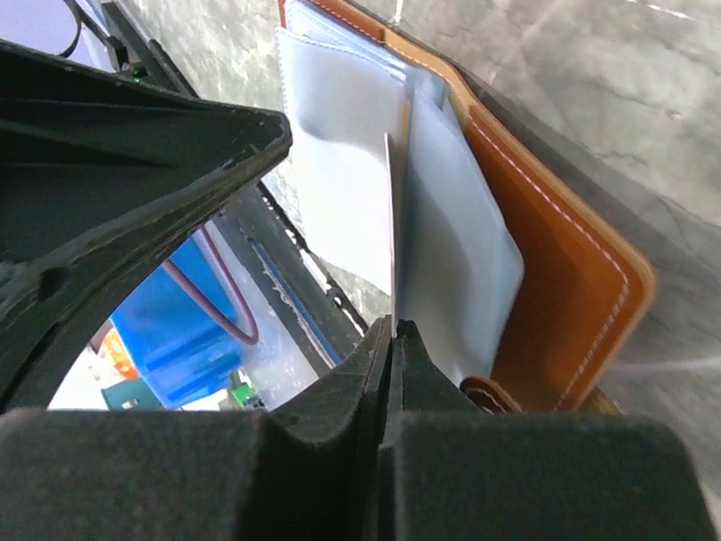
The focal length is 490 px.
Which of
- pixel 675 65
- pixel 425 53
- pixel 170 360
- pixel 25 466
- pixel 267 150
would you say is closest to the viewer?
pixel 25 466

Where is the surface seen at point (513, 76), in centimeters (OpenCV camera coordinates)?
(3.5, -4.4, 10.8)

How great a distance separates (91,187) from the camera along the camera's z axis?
13.4 centimetres

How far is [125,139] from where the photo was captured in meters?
0.142

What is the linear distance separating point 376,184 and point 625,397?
0.096 meters

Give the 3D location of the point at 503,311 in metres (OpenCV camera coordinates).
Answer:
(0.037, 0.011, 0.124)

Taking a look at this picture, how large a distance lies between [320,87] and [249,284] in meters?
0.299

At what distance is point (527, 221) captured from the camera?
0.112 metres

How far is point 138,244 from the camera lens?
0.132 metres

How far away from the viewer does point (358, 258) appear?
190 millimetres

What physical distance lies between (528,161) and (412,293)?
0.062m

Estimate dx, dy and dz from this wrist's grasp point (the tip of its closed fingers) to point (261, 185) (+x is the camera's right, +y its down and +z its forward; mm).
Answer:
(-70, -70, 157)

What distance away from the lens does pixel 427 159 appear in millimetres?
129

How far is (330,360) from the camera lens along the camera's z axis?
0.318 metres

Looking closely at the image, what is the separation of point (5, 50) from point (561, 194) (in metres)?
0.141

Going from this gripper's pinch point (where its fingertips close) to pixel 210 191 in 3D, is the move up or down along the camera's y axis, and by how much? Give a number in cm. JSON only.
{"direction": "up", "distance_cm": 4.0}

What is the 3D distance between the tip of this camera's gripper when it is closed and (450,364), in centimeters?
2.2

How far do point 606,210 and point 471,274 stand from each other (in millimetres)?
40

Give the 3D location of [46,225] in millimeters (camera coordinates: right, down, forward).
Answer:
(-75, -11, 126)

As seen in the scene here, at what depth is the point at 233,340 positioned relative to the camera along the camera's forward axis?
24.57 inches

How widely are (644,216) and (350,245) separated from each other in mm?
115

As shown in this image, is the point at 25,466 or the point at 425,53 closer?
the point at 25,466

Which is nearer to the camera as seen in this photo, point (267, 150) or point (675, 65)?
point (675, 65)

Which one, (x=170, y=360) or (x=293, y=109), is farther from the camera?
(x=170, y=360)

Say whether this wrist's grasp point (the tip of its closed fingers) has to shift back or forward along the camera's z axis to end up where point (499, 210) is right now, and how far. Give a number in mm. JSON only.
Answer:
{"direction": "back", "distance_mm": 33}

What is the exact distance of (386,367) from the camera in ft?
0.338

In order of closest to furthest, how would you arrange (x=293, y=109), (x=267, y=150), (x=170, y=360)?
(x=267, y=150), (x=293, y=109), (x=170, y=360)
